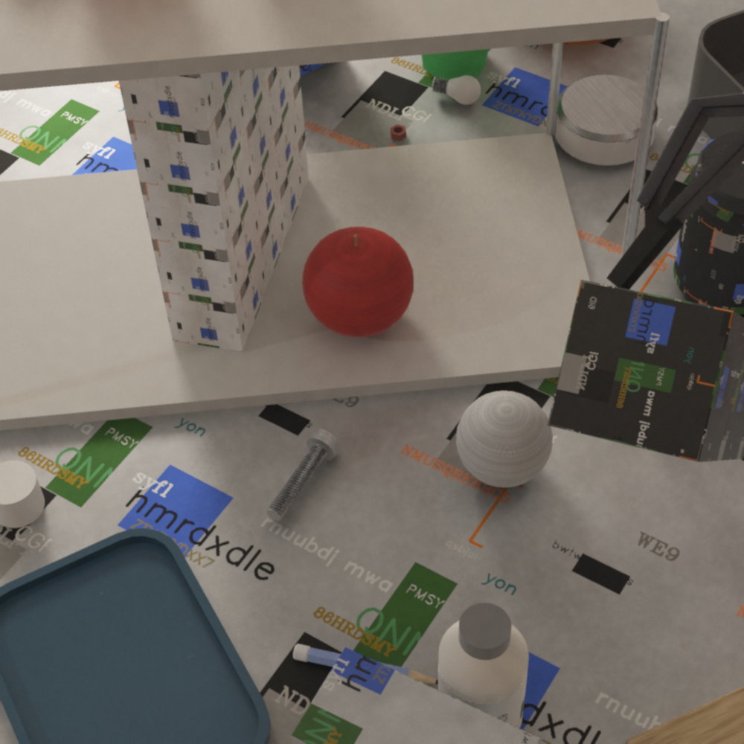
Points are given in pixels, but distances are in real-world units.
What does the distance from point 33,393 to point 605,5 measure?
1.652ft

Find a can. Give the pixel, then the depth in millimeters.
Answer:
[601,120], 1221 millimeters

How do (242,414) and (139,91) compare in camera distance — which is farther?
(242,414)

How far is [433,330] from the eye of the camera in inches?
43.64

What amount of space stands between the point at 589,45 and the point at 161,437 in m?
0.56

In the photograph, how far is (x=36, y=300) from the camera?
114.1 centimetres

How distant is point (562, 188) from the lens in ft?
3.95

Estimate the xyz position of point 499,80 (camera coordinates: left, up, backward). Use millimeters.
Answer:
(-114, 261, -1311)

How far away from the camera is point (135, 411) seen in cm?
107.5

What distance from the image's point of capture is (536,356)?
109.0cm

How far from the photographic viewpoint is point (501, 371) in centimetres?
108.1

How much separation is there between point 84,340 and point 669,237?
497 millimetres

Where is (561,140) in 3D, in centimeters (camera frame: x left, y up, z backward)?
(-16.0, 19.6, -124.1)

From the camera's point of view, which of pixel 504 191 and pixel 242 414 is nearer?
pixel 242 414

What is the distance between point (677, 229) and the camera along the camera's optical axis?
79.7 centimetres

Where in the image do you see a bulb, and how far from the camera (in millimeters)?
(458, 88), 1275 millimeters

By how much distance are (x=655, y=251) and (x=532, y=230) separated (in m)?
0.38

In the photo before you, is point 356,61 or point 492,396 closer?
point 492,396

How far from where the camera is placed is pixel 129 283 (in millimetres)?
1150
